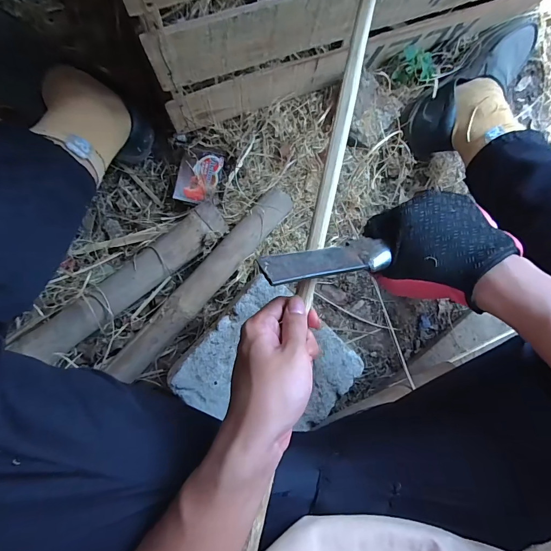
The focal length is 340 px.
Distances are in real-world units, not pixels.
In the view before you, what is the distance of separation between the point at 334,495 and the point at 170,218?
17.42 inches

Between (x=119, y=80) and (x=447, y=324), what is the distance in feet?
2.166

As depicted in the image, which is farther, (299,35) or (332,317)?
(332,317)

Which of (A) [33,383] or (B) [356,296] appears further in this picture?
(B) [356,296]

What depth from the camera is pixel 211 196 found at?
54.1cm

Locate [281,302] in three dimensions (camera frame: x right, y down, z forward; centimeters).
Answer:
(0.5, 2.4, 30.4)

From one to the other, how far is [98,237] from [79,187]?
0.179m

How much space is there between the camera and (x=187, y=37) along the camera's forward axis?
351mm

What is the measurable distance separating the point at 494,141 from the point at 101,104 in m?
0.520

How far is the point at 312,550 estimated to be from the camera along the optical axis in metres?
0.258

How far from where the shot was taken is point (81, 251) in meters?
0.517

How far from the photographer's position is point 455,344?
560 mm

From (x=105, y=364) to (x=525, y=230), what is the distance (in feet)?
1.959

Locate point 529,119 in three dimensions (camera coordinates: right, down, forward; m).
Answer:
(0.463, -0.285, 0.628)

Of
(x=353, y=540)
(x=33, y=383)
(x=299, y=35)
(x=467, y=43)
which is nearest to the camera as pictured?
(x=33, y=383)

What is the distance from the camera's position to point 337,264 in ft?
0.954

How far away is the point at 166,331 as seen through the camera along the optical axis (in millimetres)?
501

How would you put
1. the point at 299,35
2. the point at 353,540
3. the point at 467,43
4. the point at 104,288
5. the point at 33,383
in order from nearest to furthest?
the point at 33,383, the point at 353,540, the point at 299,35, the point at 104,288, the point at 467,43

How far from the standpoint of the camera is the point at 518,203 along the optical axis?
16.95 inches

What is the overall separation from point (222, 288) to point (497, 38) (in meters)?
0.568

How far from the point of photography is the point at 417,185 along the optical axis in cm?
57.5

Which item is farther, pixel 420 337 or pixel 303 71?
pixel 420 337

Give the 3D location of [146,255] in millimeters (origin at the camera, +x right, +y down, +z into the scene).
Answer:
(-188, -28, 502)
